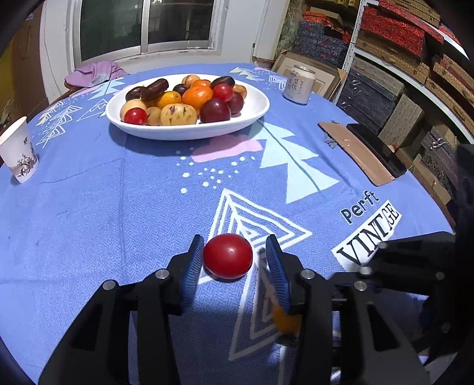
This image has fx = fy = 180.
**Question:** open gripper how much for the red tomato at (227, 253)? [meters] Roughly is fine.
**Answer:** 0.03 meters

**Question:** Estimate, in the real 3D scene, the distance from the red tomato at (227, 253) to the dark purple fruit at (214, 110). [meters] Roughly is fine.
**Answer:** 0.16 meters

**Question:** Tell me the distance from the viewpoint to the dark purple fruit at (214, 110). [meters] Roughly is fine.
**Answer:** 0.20 meters

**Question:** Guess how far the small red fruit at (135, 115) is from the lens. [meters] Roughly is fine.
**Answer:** 0.18 meters

